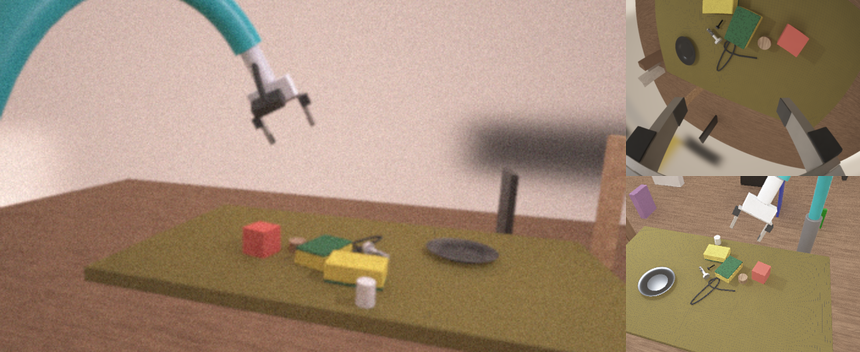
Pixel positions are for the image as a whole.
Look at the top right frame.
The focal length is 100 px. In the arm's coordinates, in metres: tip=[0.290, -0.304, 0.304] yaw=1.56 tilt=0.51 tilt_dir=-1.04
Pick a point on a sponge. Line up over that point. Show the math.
Sponge: at (742, 26)
Spot straight below the gripper: (769, 44)
Error right in the picture ≈ -0.076 m
Error up in the picture ≈ 0.040 m
Picture right, in the arm's axes = (cos(yaw), sin(yaw)) = (cos(1.56), sin(1.56)) = (0.011, 1.000)
Picture up, in the arm's axes = (-sin(yaw), cos(yaw)) = (-1.000, 0.011)
Move = error right · picture right + error up · picture up = -0.076 · (0.011, 1.000) + 0.040 · (-1.000, 0.011) = (-0.041, -0.076) m
New position = tip + move = (0.290, -0.304) + (-0.041, -0.076) = (0.249, -0.380) m
Length of the move = √((-0.041)² + (-0.076)²) = 0.086 m
Already lined up (within 0.02 m)? 0.086 ≥ 0.02, so no
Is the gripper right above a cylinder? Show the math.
Cylinder: at (764, 43)
Spot straight below the gripper: (769, 44)
Error right in the picture ≈ -0.014 m
Error up in the picture ≈ 0.002 m
Picture right, in the arm's axes = (cos(yaw), sin(yaw)) = (cos(1.56), sin(1.56)) = (0.011, 1.000)
Picture up, in the arm's axes = (-sin(yaw), cos(yaw)) = (-1.000, 0.011)
Move = error right · picture right + error up · picture up = -0.014 · (0.011, 1.000) + 0.002 · (-1.000, 0.011) = (-0.002, -0.014) m
New position = tip + move = (0.290, -0.304) + (-0.002, -0.014) = (0.288, -0.318) m
Length of the move = √((-0.002)² + (-0.014)²) = 0.014 m
Lined up (within 0.02 m)? 0.014 < 0.02, so yes
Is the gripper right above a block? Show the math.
Block: at (792, 40)
Spot straight below the gripper: (769, 44)
Error right in the picture ≈ 0.056 m
Error up in the picture ≈ 0.033 m
Picture right, in the arm's axes = (cos(yaw), sin(yaw)) = (cos(1.56), sin(1.56)) = (0.011, 1.000)
Picture up, in the arm's axes = (-sin(yaw), cos(yaw)) = (-1.000, 0.011)
Move = error right · picture right + error up · picture up = 0.056 · (0.011, 1.000) + 0.033 · (-1.000, 0.011) = (-0.032, 0.056) m
New position = tip + move = (0.290, -0.304) + (-0.032, 0.056) = (0.258, -0.248) m
Length of the move = √((-0.032)² + 0.056²) = 0.064 m
Lined up (within 0.02 m)? 0.064 ≥ 0.02, so no
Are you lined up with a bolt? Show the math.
Bolt: at (719, 25)
Spot straight below the gripper: (769, 44)
Error right in the picture ≈ -0.168 m
Error up in the picture ≈ 0.040 m
Picture right, in the arm's axes = (cos(yaw), sin(yaw)) = (cos(1.56), sin(1.56)) = (0.011, 1.000)
Picture up, in the arm's axes = (-sin(yaw), cos(yaw)) = (-1.000, 0.011)
Move = error right · picture right + error up · picture up = -0.168 · (0.011, 1.000) + 0.040 · (-1.000, 0.011) = (-0.042, -0.168) m
New position = tip + move = (0.290, -0.304) + (-0.042, -0.168) = (0.248, -0.472) m
Length of the move = √((-0.042)² + (-0.168)²) = 0.173 m
Lined up (within 0.02 m)? 0.173 ≥ 0.02, so no
